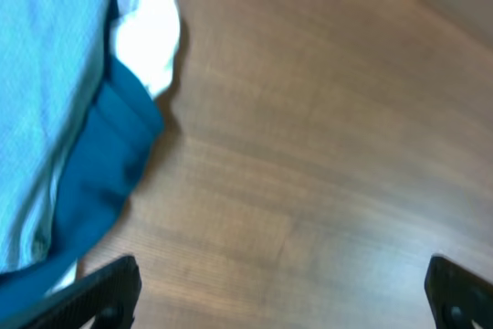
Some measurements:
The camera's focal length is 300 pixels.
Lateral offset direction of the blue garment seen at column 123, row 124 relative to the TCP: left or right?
left
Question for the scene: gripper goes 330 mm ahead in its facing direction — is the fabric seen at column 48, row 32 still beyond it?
no
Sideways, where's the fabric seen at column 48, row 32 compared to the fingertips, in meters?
0.163 m to the left
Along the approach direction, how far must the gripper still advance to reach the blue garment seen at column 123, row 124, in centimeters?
approx. 13.1 cm
